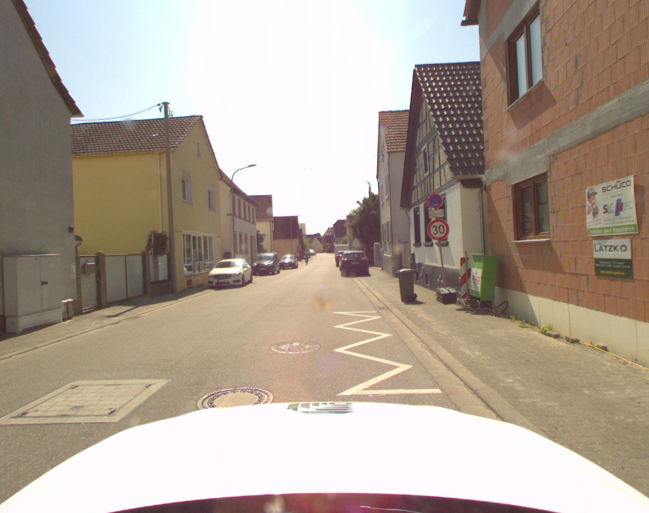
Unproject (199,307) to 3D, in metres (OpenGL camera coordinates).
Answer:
(-4.01, -1.59, -12.71)

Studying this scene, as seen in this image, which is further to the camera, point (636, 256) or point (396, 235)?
point (396, 235)

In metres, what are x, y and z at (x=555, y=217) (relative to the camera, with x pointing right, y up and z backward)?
(3.86, 0.64, -6.79)

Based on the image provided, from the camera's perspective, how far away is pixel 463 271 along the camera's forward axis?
12291 millimetres

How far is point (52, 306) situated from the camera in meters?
10.0

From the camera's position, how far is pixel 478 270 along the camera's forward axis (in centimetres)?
922

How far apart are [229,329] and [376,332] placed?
3.01 metres

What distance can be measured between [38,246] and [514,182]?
451 inches

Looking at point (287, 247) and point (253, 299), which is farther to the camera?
point (287, 247)

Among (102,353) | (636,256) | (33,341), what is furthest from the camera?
(33,341)

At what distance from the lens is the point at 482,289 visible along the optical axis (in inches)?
355

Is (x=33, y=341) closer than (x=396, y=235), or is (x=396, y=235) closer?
(x=33, y=341)

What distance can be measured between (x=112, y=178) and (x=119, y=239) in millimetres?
2848

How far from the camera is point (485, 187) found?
996cm

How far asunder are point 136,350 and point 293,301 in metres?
6.36

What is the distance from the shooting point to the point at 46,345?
7737 mm

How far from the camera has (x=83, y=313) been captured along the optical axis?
12.0m

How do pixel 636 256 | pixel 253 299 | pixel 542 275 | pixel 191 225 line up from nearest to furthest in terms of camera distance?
pixel 636 256
pixel 542 275
pixel 253 299
pixel 191 225

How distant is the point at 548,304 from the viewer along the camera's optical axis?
283 inches

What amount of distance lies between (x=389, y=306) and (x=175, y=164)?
13378 millimetres

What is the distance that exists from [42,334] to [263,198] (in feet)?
179

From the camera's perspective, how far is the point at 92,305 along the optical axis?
12505 mm

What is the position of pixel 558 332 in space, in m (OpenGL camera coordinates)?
(3.97, -1.27, -6.94)
